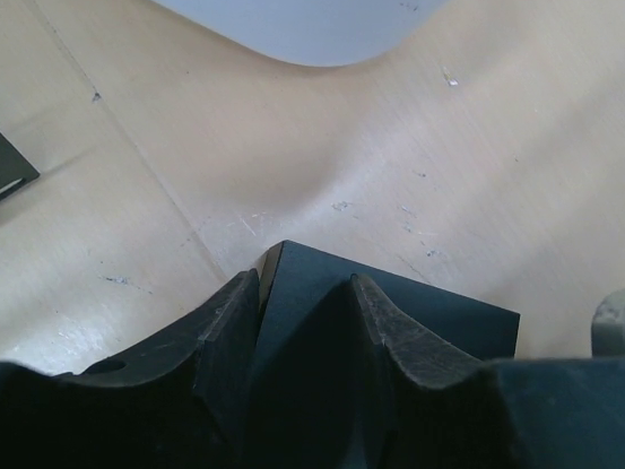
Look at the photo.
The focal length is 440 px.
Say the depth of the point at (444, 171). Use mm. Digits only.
196
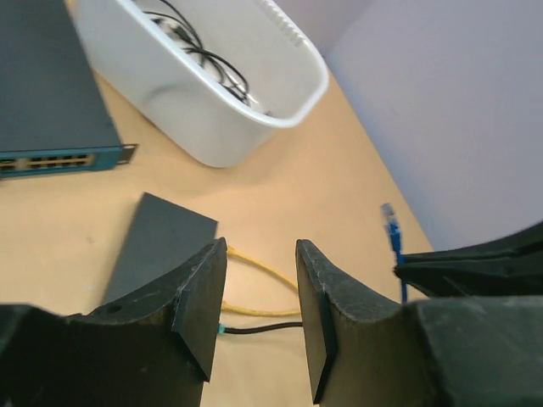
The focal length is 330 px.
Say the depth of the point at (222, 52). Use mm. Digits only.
600
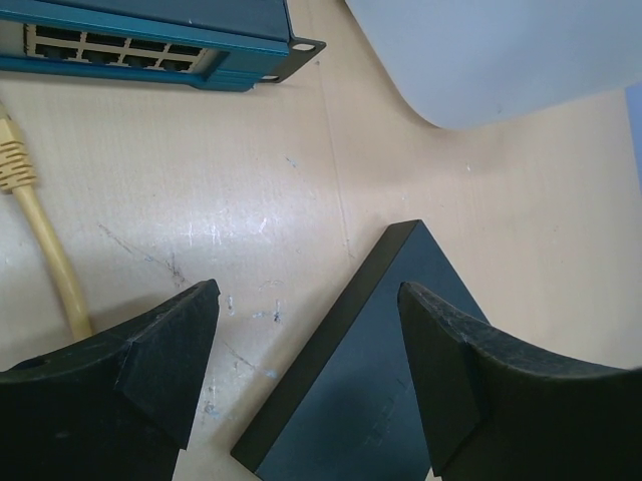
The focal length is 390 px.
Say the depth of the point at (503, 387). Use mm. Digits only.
66
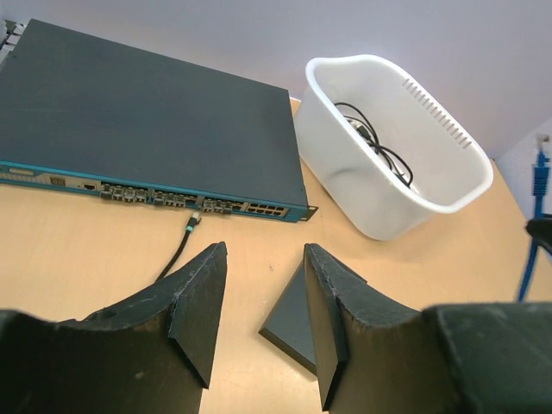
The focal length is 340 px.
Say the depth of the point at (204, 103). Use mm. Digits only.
555
